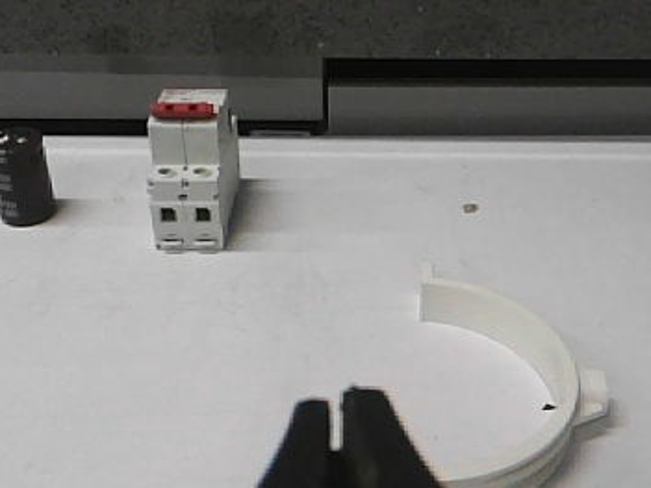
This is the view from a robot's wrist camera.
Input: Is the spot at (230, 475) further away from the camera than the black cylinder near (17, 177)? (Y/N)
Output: N
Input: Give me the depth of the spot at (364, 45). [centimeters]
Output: 53.5 centimeters
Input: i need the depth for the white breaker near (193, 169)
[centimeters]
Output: 45.7 centimeters
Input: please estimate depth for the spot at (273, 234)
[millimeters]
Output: 487 millimeters
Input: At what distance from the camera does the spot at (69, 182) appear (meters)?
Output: 0.539 meters
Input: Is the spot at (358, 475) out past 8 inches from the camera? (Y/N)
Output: N
